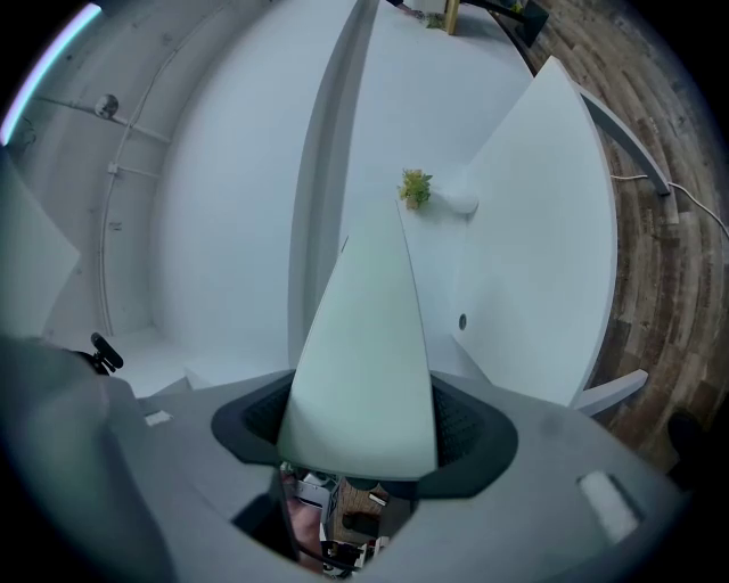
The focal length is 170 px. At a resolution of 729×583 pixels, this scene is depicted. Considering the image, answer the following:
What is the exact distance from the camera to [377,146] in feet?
2.274

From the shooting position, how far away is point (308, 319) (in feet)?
2.834

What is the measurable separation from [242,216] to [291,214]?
0.930ft

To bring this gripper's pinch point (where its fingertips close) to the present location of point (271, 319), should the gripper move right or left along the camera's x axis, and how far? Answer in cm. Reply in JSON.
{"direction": "left", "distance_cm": 40.7}

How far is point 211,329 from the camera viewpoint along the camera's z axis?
80.0 cm

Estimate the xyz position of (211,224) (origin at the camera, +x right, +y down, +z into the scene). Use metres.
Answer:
(-0.823, -0.354, 0.711)

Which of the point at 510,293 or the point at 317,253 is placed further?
the point at 317,253

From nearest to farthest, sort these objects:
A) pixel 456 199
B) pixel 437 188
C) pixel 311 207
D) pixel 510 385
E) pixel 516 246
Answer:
pixel 510 385
pixel 516 246
pixel 456 199
pixel 437 188
pixel 311 207

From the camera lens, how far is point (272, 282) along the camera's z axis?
0.684 meters

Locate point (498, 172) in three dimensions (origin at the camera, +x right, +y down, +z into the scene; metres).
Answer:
(0.450, -0.397, 0.422)

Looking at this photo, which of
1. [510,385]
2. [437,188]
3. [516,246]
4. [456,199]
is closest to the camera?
[510,385]

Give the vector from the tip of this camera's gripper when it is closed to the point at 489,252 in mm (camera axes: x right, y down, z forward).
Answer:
(436, -185, 401)

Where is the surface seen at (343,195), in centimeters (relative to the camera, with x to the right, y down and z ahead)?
(-9.9, -45.2, 75.0)

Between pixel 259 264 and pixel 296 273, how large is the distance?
0.570ft

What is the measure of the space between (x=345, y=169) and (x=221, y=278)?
83.3cm

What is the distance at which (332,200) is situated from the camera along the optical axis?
0.761m

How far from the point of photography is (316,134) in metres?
0.651

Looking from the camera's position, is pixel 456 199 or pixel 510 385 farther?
pixel 456 199

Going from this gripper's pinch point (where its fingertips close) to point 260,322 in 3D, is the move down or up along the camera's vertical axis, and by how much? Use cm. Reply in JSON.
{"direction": "down", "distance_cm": 9.8}

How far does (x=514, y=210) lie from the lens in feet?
1.198

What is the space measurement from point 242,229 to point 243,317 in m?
0.422

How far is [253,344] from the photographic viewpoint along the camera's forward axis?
2.464ft

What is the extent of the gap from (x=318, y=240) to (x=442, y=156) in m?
0.732

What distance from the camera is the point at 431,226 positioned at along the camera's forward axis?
0.719 metres

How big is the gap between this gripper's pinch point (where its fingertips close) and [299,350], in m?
0.833

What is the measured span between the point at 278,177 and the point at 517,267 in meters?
0.920

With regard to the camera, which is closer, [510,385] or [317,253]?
[510,385]
